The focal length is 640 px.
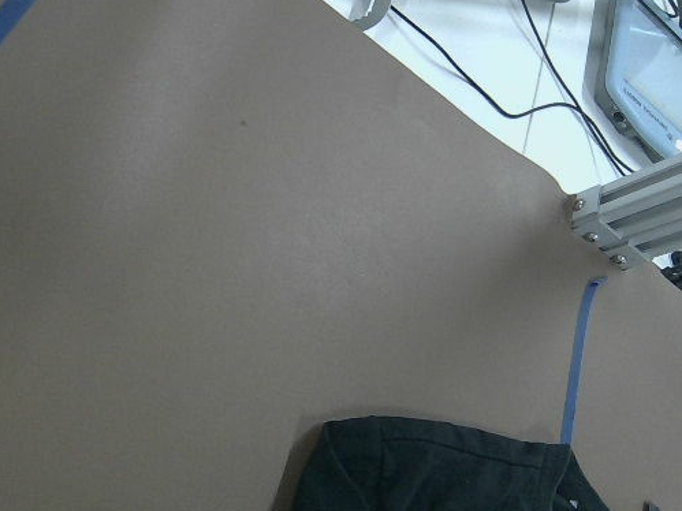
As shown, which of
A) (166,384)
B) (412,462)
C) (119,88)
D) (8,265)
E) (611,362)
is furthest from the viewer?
(611,362)

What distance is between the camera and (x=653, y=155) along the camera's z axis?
2.564 ft

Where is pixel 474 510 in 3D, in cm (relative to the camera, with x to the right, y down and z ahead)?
(7.4, 14.1, 35.2)

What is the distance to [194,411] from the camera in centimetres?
28.5

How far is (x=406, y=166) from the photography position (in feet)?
1.341

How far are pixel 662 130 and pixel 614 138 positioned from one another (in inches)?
2.46

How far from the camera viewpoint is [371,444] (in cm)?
32.6

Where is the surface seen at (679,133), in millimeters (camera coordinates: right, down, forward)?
(408, -147, 797)

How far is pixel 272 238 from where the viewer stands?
0.336 m

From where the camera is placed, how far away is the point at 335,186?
37.1 cm

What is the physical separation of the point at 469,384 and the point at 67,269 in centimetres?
23.7

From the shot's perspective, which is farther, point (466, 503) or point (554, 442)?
point (554, 442)

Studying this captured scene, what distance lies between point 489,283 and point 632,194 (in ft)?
0.390

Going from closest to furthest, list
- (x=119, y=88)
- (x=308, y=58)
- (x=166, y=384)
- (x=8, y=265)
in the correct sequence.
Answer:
(x=8, y=265) < (x=166, y=384) < (x=119, y=88) < (x=308, y=58)

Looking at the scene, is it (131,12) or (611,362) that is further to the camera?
(611,362)

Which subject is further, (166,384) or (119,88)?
(119,88)

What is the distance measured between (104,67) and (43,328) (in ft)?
0.439

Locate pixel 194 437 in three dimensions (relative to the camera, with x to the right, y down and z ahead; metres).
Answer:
(-0.066, 0.083, 0.282)

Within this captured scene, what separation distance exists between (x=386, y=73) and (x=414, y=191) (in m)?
0.083

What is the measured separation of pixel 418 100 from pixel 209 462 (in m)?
0.272

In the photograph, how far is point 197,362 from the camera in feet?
0.960

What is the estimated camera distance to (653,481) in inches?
17.92

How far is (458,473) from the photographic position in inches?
13.90
